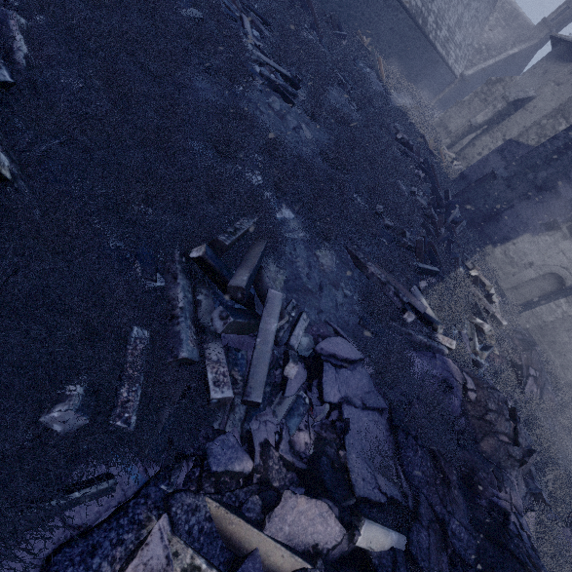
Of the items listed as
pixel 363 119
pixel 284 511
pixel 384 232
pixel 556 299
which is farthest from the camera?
pixel 556 299

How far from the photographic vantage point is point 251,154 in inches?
206

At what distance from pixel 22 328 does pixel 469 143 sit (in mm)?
22282

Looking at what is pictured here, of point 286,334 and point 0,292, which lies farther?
point 286,334

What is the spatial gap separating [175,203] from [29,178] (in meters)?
1.23

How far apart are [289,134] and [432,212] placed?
209 inches

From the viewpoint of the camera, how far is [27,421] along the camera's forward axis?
6.42ft

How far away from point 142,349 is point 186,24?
19.3ft

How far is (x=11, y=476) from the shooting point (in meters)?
1.75

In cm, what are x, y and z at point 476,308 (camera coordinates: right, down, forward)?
(529, 61, 854)

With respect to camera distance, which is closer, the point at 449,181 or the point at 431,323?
the point at 431,323

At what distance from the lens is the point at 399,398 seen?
14.7ft

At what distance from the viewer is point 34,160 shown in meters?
2.79

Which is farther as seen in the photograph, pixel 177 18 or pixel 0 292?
pixel 177 18

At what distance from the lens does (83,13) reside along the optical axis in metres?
3.90

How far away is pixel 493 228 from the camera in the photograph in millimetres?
12924

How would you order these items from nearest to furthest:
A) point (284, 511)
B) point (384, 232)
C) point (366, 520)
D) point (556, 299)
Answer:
point (284, 511) → point (366, 520) → point (384, 232) → point (556, 299)

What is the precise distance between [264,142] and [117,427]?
475cm

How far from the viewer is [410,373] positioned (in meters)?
5.03

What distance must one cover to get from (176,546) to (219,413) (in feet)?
3.14

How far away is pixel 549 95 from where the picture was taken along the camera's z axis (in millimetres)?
15811

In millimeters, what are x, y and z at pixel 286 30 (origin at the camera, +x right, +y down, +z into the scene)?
(9, -7465, 9047)

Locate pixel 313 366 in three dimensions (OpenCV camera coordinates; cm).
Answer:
(35, 102, 395)
